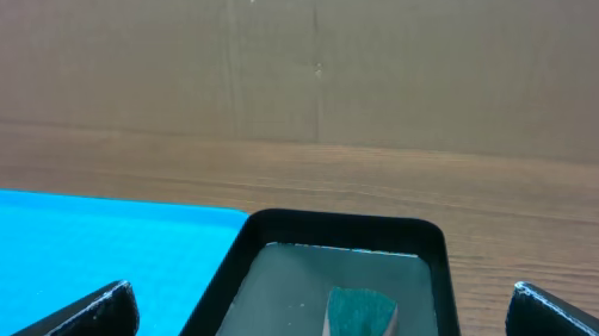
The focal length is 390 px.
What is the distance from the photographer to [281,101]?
2.127 feet

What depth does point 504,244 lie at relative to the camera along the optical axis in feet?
1.284

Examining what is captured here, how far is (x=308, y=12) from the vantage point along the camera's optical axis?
1.887ft

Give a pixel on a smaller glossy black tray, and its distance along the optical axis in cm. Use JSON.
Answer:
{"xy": [341, 222], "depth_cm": 38.7}

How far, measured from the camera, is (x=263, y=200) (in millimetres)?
497

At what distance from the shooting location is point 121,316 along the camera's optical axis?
0.300 ft

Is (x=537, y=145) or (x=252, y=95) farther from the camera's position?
(x=252, y=95)

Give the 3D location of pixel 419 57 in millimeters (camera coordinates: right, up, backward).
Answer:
(177, 163, -559)

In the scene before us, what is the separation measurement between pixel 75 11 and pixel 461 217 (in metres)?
0.706

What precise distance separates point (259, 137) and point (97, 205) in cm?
28.6

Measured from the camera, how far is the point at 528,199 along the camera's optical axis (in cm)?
46.6

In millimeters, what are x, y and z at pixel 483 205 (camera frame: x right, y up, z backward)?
(225, -46, -461)

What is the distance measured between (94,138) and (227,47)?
306 millimetres

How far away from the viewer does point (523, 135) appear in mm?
563

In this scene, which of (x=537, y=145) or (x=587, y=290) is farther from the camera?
(x=537, y=145)

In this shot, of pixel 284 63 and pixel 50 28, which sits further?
pixel 50 28

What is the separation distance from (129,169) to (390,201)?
1.288 feet

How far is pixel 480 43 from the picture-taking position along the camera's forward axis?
0.528 m

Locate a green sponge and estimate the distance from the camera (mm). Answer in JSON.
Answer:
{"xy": [353, 323], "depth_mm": 280}
